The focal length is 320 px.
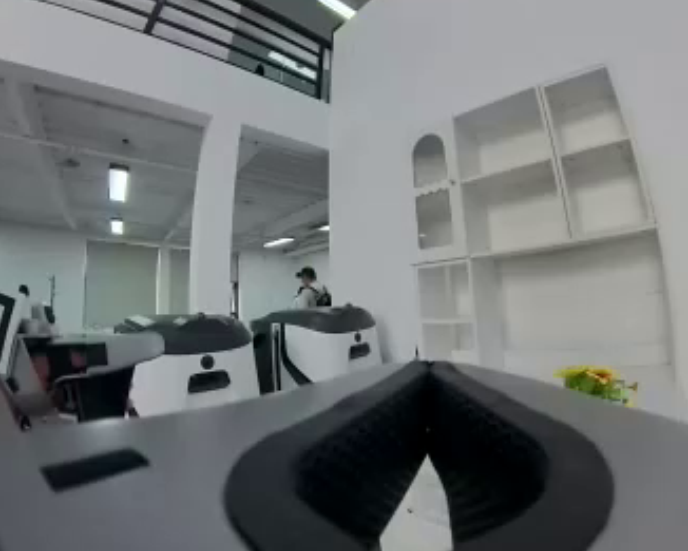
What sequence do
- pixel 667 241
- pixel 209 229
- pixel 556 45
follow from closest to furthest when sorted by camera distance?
pixel 667 241, pixel 556 45, pixel 209 229

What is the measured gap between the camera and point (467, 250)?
1.181 meters

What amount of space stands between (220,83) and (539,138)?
7.028ft

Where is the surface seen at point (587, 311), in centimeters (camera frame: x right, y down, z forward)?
(95.0, 18.6, 104.4)

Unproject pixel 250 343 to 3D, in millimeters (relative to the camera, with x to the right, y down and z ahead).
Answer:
(-410, 295, 1444)

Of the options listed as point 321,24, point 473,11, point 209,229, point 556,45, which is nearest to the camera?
point 556,45

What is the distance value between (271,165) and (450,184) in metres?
2.567

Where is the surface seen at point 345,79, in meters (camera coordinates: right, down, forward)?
(-0.062, -1.638, 2.410)

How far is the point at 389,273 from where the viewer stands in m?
1.925

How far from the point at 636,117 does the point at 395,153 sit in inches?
53.88

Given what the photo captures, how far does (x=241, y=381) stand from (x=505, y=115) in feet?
5.234

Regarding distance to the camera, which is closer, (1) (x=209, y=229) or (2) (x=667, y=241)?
(2) (x=667, y=241)

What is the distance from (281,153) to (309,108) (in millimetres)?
618

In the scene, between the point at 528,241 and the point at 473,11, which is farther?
the point at 473,11

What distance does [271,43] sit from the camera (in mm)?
2608

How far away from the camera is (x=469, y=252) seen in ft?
3.887

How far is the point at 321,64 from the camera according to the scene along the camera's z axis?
8.938 ft

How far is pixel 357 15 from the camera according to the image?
2.339 meters

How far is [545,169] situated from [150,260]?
7676 mm

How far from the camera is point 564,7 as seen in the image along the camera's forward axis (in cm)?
93.4

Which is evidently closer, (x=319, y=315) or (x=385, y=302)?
(x=319, y=315)

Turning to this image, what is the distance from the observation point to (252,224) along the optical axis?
19.793ft

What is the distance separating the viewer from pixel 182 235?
6.200 meters
